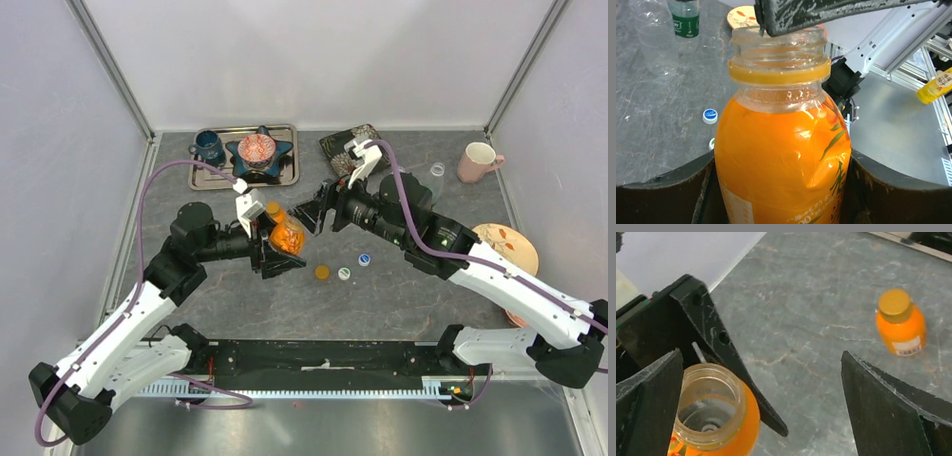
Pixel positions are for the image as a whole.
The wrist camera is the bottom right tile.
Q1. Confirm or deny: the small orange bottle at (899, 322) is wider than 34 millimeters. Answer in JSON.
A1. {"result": true}

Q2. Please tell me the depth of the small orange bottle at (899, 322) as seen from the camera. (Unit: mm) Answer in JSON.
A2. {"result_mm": 408}

